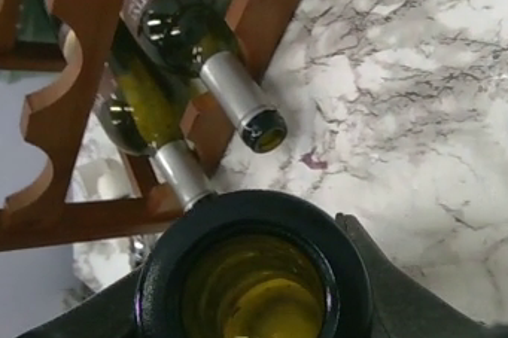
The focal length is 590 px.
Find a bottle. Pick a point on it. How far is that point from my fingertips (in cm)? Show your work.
Where the fingertips would meet: pixel (279, 226), depth ≈ 14.9 cm
Bottle: pixel (137, 107), depth ≈ 45.5 cm
Forward = object depth − fingertip depth = 45.5 − 14.9 = 30.6 cm
Right of the fingertips ≈ -12.3 cm
Down from the fingertips ≈ -5.2 cm
Straight-line distance = √(forward² + right² + down²) = √(30.6² + (-12.3)² + (-5.2)²) = 33.4 cm
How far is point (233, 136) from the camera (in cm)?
45.3
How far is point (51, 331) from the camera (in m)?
0.077
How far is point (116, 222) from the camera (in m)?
0.463
